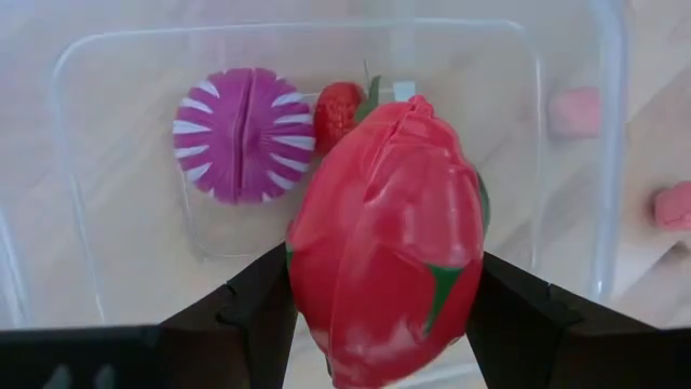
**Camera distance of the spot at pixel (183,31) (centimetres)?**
It's roughly 15.5 cm from the lens.

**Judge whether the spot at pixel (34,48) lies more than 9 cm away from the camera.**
yep

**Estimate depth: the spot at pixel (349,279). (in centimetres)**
It's about 7.3 cm away.

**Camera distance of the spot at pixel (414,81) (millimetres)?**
Somewhere near 179 mm.

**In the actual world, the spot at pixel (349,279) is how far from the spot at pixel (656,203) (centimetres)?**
Around 24.1 cm.

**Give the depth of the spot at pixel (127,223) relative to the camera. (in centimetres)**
Somewhere near 16.4 cm.

